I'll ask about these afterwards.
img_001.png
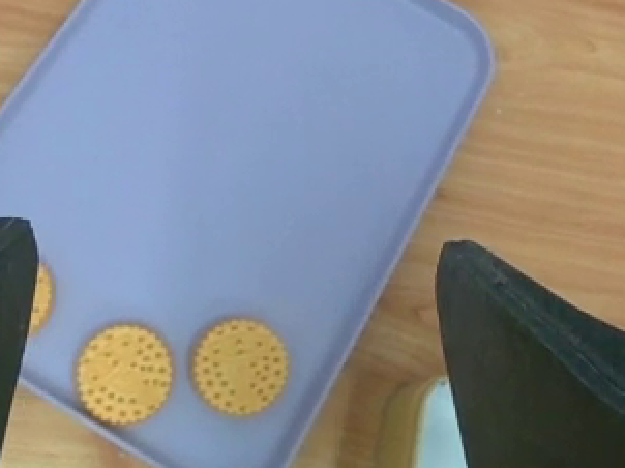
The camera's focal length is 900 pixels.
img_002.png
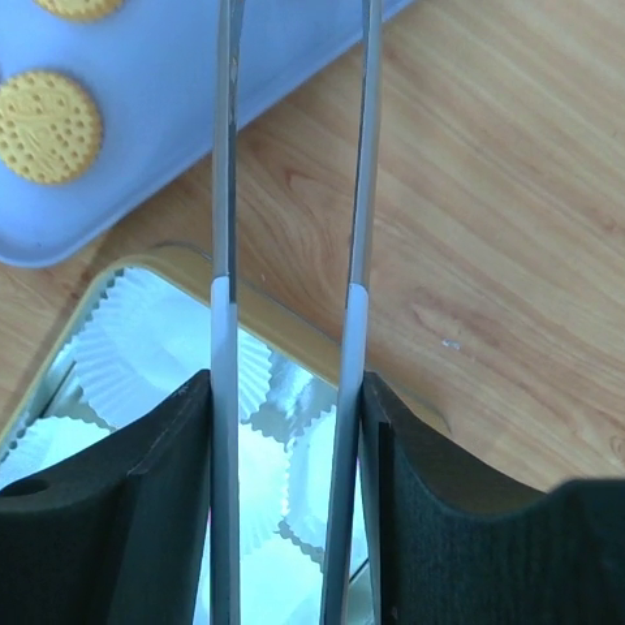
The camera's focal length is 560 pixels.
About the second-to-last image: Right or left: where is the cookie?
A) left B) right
A)
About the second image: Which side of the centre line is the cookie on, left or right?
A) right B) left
B)
